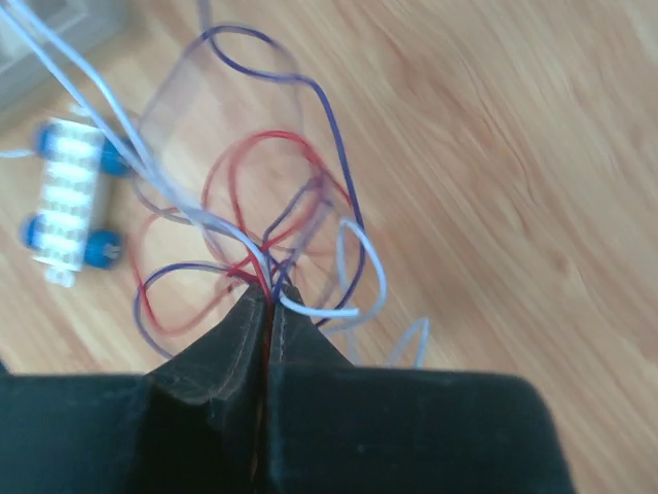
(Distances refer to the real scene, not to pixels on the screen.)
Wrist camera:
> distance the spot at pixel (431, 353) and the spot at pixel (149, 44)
Estimated: 27.6 cm.
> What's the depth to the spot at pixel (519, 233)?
The camera is 27.9 cm from the spot at pixel (519, 233).
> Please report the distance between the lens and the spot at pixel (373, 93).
Looks like 27.7 cm.
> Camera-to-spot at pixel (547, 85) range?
Maybe 26.9 cm.
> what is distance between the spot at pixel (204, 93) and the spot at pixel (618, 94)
Around 24.8 cm, point to point.
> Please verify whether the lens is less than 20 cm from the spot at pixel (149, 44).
no
